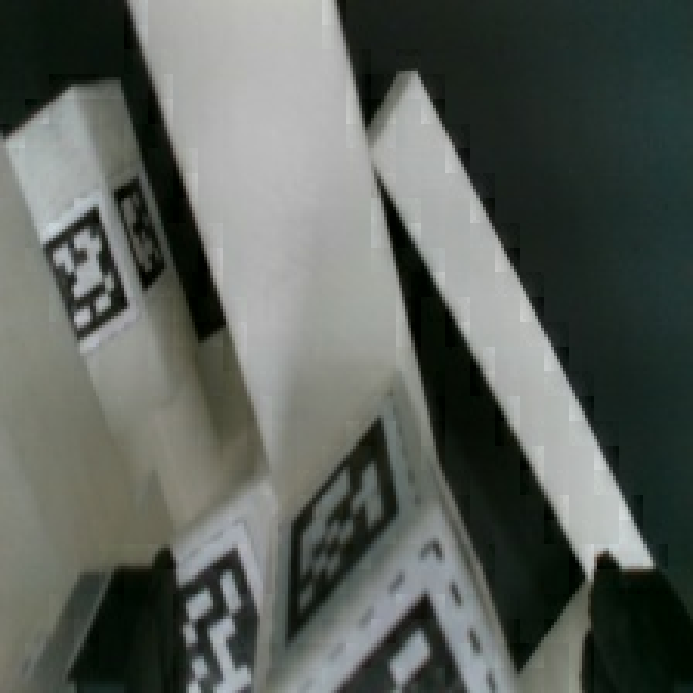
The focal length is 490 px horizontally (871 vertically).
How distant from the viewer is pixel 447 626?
6.0cm

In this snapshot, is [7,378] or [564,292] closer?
[7,378]

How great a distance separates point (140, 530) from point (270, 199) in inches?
2.40

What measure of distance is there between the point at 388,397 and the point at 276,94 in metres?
0.033

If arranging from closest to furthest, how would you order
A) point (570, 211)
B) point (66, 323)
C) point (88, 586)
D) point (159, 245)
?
point (88, 586) → point (66, 323) → point (159, 245) → point (570, 211)

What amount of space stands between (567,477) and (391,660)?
0.138 m

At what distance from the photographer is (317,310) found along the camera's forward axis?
0.085 m

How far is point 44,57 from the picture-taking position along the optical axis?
16.9cm

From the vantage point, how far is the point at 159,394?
159mm

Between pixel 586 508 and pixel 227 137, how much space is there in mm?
156

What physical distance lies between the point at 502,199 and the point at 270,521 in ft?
0.439

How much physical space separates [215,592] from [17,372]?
43 mm

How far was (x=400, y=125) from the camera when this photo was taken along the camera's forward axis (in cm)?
15.1

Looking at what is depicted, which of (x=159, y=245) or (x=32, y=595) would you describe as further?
(x=159, y=245)

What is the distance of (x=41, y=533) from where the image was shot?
0.292 feet

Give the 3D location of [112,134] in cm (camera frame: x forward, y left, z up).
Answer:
(15.8, 7.7, 3.7)

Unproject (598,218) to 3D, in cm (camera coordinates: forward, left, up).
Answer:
(19.4, -9.8, 2.7)

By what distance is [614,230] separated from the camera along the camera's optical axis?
7.71 inches

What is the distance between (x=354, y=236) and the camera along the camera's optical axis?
0.275ft

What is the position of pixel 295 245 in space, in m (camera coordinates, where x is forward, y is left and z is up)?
(0.083, 0.010, 0.009)

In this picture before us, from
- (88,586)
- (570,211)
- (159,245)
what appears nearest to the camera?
(88,586)

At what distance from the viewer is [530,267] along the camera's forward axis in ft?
0.640

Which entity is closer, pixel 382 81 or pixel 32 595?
pixel 32 595
